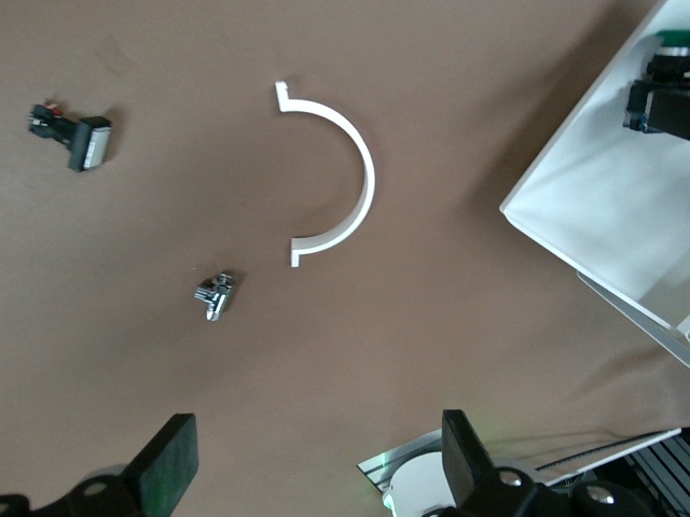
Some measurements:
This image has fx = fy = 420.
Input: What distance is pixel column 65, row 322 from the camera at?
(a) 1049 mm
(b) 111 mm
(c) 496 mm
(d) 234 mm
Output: c
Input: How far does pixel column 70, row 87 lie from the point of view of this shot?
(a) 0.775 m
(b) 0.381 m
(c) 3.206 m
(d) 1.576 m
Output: b
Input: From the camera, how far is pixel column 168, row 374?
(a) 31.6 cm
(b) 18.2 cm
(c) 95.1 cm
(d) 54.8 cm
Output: d
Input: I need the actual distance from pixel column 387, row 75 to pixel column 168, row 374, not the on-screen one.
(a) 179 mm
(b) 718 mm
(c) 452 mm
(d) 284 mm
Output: c
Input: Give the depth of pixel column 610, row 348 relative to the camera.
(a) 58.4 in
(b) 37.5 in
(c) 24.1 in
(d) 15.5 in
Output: c
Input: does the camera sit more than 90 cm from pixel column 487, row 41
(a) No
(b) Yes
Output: a
